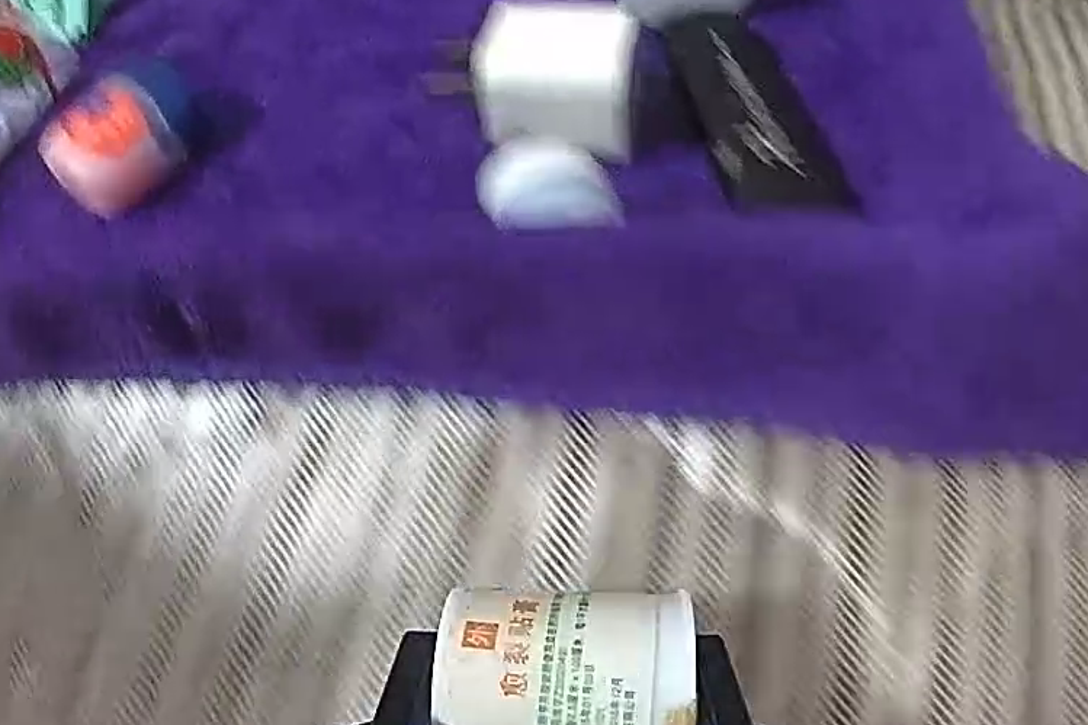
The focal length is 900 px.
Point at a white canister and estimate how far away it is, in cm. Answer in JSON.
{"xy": [568, 702], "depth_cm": 10.0}
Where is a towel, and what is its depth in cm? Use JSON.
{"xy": [692, 346], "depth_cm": 13.6}
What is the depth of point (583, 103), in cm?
16.6
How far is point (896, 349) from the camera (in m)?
0.129
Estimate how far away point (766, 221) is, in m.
0.125
